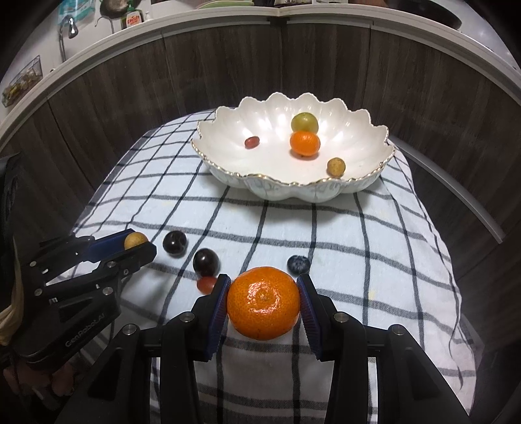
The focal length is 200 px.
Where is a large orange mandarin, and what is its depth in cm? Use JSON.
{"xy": [263, 304], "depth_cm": 9.6}
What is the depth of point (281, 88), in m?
0.714
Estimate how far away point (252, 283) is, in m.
0.104
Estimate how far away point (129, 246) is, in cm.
14.0
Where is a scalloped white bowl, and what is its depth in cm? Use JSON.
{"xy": [272, 168], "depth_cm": 28.0}
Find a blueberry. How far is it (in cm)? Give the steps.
Location: (299, 265)
Endpoints: (287, 265), (310, 265)
Apparent size = 310 - 287 = 23 px
Actual size ≈ 2.2 cm
Distance from the camera = focal length · actual size / apparent size = 200 · 2.2 / 23 = 19.1 cm
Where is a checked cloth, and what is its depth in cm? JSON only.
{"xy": [377, 252], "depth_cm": 19.1}
